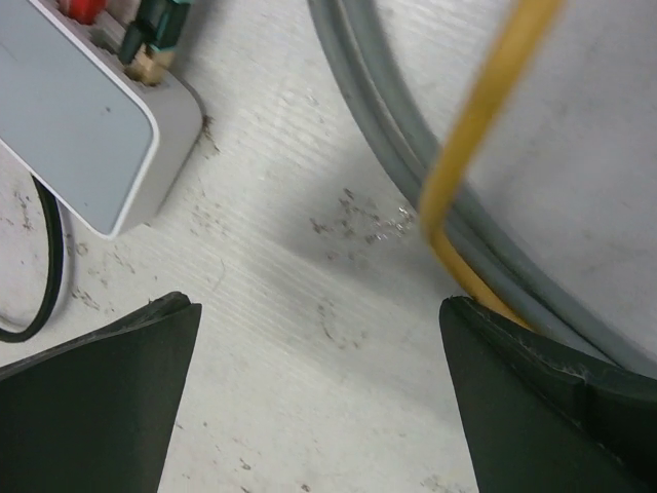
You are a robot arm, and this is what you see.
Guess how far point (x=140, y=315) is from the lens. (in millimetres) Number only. 115
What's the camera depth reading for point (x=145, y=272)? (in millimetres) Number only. 213
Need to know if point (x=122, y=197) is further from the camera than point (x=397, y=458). Nope.
